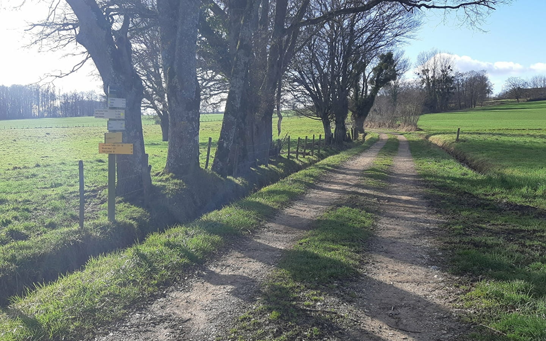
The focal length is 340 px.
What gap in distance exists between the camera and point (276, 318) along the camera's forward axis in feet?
12.4

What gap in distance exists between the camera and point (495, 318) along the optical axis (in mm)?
3693

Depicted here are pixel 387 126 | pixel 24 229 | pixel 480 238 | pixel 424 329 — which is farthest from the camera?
pixel 387 126

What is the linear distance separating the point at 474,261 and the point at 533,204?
485 cm

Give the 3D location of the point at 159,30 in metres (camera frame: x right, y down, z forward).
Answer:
(-4.51, -5.55, 13.62)

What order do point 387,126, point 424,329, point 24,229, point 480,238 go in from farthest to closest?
1. point 387,126
2. point 24,229
3. point 480,238
4. point 424,329

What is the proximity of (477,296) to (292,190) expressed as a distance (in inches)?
271

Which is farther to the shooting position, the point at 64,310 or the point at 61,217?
the point at 61,217

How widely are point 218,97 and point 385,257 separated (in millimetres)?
22633

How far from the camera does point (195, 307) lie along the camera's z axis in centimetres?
408

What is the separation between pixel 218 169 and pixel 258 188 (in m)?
1.59

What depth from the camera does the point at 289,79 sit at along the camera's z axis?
84.3 feet

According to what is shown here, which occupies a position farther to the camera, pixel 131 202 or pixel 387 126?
pixel 387 126

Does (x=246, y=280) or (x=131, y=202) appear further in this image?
(x=131, y=202)

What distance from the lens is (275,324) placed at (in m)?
3.66

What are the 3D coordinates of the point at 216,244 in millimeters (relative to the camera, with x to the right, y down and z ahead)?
(-1000, 1301, 6070)

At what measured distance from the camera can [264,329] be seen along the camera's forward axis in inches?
141

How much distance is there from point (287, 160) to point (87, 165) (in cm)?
979

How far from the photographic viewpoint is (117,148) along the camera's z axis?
7242mm

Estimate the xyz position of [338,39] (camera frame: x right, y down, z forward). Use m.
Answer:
(4.96, -9.90, 25.94)

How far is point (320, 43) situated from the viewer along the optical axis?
25.8m

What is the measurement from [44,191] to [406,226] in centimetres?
1070

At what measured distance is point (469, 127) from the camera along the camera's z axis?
5531 cm
